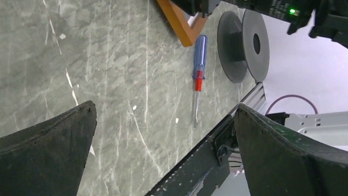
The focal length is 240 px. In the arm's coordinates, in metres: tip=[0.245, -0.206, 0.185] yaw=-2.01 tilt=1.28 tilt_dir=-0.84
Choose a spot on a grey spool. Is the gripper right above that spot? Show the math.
Grey spool: pixel (243, 46)
Spot straight below the gripper: (42, 112)
Offset right in the image ≈ 0.387 m
Offset up in the image ≈ 0.165 m
Image right, in the arm's axes = (cos(yaw), sin(yaw)) = (cos(-2.01), sin(-2.01)) = (-0.425, -0.905)
Image up, in the arm's axes = (-sin(yaw), cos(yaw)) = (0.905, -0.425)
Move = offset right · image right + offset up · image up = 0.387 · (-0.425, -0.905) + 0.165 · (0.905, -0.425) = (-0.015, -0.420) m
Target = tip + move = (0.245, -0.206) + (-0.015, -0.420) = (0.230, -0.626) m
Distance to move = √((-0.015)² + (-0.420)²) = 0.420 m
Lined up (within 0.02 m)? 0.420 ≥ 0.02, so no
